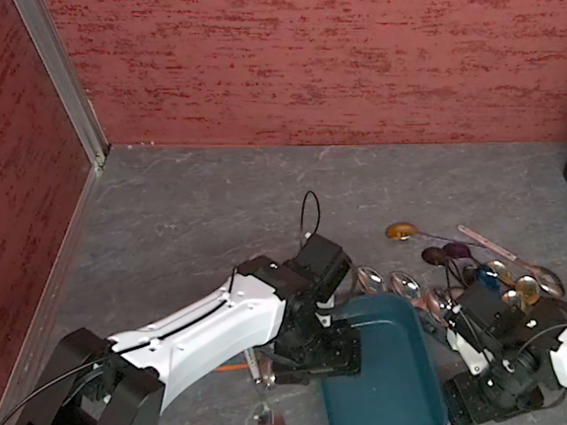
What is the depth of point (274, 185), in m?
1.18
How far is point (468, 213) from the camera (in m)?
1.14
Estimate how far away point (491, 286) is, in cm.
102.0
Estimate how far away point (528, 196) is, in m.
1.16
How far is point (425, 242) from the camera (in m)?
1.09
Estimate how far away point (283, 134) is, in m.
1.25
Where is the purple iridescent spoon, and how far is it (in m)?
(452, 250), 1.077 m
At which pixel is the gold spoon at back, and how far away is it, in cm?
(405, 230), 111.3 cm
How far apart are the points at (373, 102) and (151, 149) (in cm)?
45.7
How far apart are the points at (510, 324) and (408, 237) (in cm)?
42.5
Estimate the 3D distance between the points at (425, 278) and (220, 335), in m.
0.55
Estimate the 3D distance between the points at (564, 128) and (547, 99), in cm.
8.0
